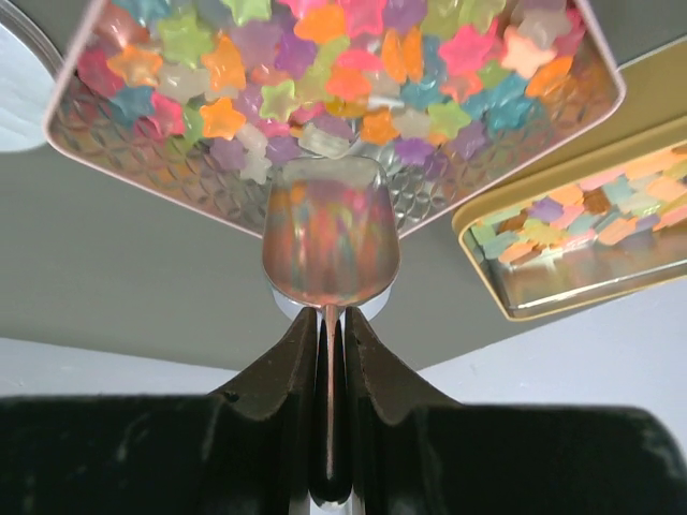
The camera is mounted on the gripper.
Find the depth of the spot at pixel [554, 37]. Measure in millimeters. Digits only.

175

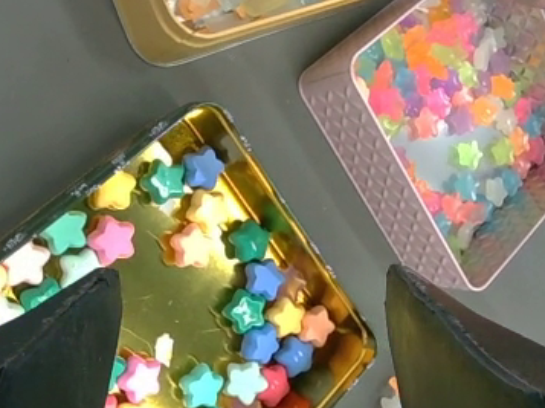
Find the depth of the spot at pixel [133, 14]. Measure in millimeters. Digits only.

298

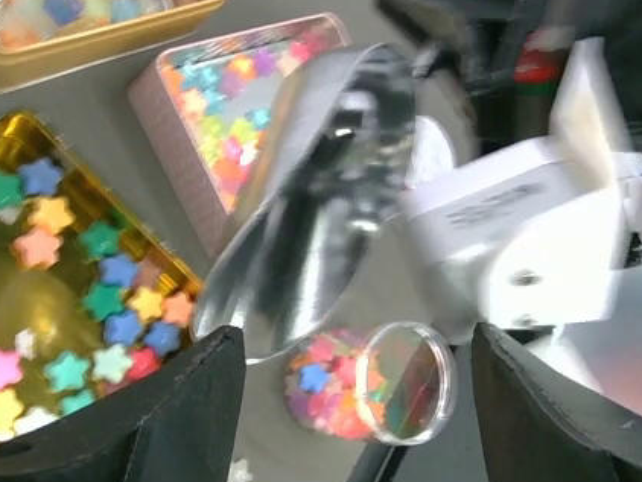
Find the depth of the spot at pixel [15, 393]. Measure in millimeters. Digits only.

339

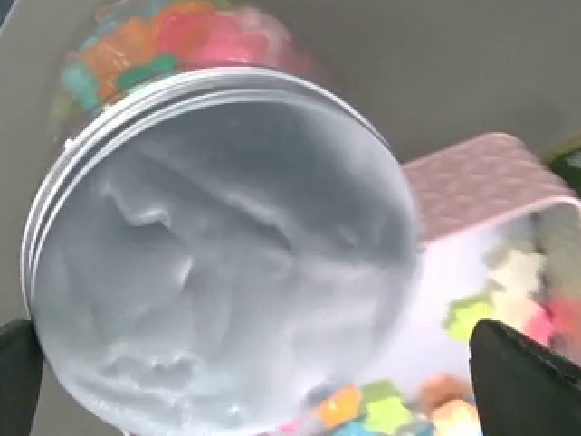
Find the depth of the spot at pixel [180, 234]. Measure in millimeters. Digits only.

133

